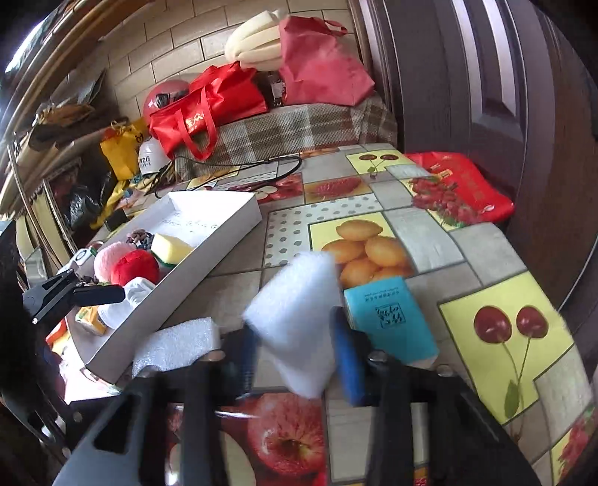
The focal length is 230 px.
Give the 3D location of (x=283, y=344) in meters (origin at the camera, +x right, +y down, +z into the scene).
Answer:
(-0.006, 0.042, 0.100)

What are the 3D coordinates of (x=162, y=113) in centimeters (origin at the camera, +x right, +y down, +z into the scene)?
(-45.0, -46.9, 57.0)

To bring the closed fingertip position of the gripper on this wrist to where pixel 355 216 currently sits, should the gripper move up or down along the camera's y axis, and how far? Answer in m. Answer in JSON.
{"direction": "up", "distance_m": 0.083}

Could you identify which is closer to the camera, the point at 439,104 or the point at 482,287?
the point at 482,287

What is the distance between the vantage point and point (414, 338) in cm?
12.2

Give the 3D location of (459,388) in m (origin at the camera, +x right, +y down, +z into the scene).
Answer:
(0.056, 0.047, 0.054)

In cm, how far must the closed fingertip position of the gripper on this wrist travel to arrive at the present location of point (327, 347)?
2.5

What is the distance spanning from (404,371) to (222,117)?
28.62 inches

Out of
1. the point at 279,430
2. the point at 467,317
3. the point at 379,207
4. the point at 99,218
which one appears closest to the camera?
the point at 279,430

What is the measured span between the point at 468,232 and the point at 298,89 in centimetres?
58.6

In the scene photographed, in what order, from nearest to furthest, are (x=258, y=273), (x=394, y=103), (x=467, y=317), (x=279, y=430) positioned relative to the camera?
(x=279, y=430) → (x=467, y=317) → (x=258, y=273) → (x=394, y=103)

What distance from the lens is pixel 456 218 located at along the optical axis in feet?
0.752

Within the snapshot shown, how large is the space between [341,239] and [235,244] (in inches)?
5.13

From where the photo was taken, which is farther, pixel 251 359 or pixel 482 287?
pixel 482 287

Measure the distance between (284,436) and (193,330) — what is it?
110 mm

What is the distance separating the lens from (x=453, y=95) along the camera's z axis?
0.444 metres

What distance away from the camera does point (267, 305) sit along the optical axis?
0.101 meters

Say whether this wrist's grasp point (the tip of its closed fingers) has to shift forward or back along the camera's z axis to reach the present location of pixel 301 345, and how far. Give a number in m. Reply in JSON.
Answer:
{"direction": "back", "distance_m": 0.022}

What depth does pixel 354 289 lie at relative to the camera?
0.163 meters

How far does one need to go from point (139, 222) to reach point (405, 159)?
1.774ft

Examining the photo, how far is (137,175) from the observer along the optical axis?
30.56 inches

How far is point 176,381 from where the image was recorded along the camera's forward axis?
0.212 ft

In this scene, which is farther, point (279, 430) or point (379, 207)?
point (379, 207)

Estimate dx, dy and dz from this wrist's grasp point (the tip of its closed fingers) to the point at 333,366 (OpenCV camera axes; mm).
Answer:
(22, 36, 5)

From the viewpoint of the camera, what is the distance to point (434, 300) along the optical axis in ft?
0.540

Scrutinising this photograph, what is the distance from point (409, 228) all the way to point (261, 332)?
214 mm

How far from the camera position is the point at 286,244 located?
0.271 metres
